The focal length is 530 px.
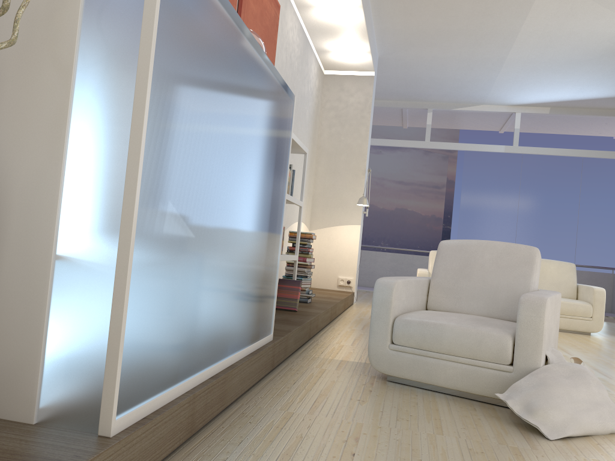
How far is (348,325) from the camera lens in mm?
5142

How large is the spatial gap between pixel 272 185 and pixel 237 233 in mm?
560

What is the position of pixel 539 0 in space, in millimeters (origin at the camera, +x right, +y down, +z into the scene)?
(2481, -2468, 5707)

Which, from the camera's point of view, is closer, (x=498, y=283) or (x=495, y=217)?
(x=498, y=283)

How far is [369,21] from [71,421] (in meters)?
5.81

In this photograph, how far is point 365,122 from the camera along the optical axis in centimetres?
740

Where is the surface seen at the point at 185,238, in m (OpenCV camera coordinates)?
(-0.39, 0.03, 1.73)

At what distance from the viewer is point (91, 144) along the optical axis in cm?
143

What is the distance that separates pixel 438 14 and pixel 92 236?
5.87m

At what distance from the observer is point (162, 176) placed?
5.02 feet

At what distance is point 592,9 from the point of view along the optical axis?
5.79 metres

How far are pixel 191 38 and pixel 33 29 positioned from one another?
435mm

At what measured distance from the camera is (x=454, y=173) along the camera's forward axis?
17.3 meters

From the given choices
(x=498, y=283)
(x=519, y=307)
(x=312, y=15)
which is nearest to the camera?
(x=519, y=307)

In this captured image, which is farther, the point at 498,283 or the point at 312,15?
the point at 312,15

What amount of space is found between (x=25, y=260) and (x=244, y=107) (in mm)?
1077

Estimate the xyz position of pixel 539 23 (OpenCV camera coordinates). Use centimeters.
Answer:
(271, -243, 623)

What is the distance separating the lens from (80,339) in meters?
1.41

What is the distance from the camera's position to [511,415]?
2.52 meters

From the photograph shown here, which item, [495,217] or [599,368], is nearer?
[599,368]

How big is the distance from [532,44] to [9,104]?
6829mm

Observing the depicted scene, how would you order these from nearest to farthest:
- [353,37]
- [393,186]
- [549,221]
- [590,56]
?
[353,37]
[590,56]
[549,221]
[393,186]

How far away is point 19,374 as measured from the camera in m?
1.43
